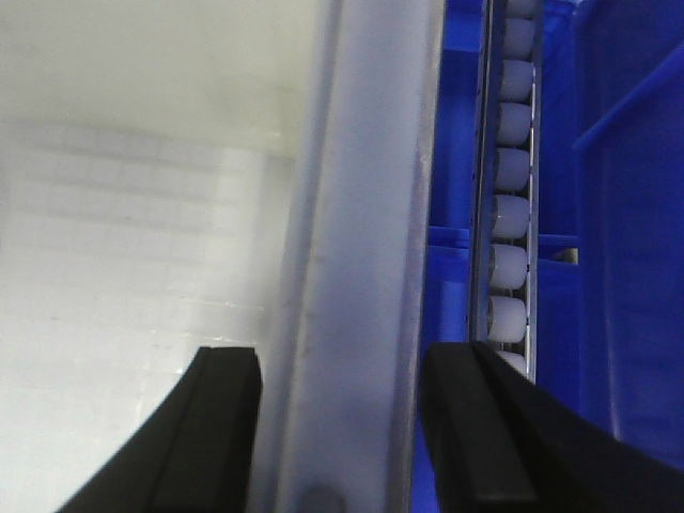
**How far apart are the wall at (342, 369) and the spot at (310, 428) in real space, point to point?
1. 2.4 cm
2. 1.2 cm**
2

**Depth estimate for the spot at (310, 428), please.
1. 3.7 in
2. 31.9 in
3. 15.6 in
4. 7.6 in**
1

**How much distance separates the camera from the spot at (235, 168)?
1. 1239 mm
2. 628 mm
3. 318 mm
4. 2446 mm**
3

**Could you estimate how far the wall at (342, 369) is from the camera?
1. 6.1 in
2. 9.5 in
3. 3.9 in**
3

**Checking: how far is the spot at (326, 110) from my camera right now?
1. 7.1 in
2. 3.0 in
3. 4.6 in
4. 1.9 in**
3

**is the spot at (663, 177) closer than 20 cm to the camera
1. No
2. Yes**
1

